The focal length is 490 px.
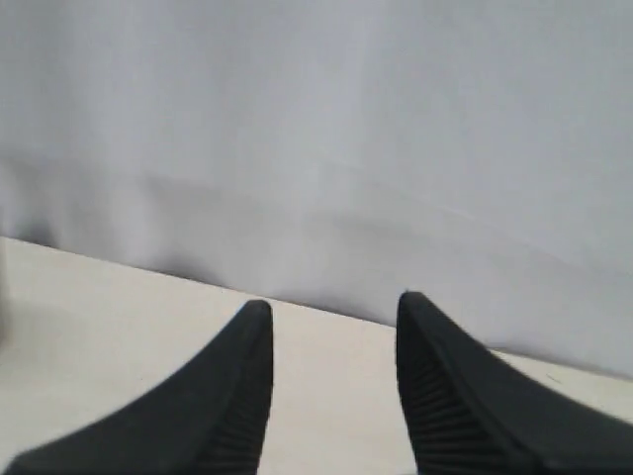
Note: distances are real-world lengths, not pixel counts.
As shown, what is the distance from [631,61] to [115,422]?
0.448 m

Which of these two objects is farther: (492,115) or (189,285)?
(189,285)

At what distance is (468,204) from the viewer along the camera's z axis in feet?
1.577

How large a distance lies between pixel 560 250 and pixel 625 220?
64 millimetres

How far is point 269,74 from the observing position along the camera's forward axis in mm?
431

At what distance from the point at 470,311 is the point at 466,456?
0.521 meters

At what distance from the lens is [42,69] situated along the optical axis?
47.0 centimetres

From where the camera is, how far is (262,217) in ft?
1.725

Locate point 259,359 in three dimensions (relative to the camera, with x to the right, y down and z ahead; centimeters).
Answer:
(-1.1, 2.8, 9.8)

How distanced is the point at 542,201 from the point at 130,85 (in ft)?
1.331

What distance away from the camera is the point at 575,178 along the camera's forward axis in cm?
44.9

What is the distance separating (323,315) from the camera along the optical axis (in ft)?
1.886

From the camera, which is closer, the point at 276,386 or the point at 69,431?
the point at 69,431

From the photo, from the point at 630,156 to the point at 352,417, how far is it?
1.133ft

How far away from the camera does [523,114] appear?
0.423m

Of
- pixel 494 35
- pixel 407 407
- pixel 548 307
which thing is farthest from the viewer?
pixel 548 307

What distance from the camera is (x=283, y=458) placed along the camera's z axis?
16.89 inches

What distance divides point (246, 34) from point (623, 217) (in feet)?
1.261

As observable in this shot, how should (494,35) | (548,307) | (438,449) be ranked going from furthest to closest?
(548,307) → (494,35) → (438,449)

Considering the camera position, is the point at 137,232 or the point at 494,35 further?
the point at 137,232

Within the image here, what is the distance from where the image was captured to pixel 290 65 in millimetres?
423

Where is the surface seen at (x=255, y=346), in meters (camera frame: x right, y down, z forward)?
(-0.011, 0.025, 0.093)

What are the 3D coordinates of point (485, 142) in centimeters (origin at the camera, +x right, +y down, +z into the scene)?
(15.3, -6.7, 44.2)
